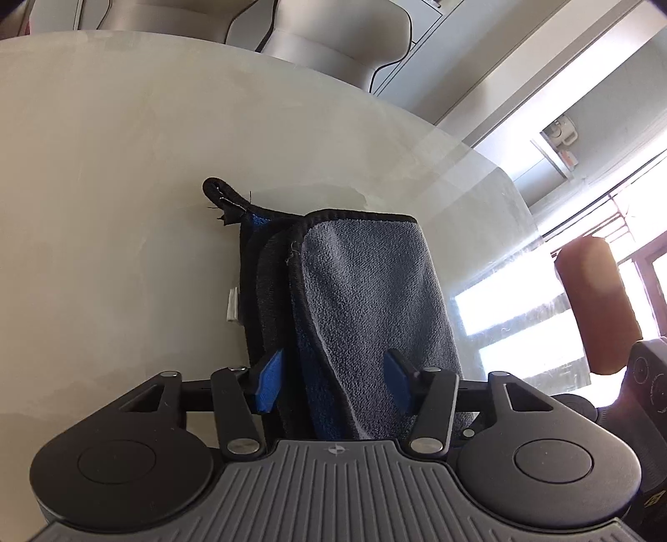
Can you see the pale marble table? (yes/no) yes
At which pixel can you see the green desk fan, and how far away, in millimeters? There isn't a green desk fan in this view.
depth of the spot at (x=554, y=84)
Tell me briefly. The distance between the lens and the spot at (x=554, y=84) is 784 mm.
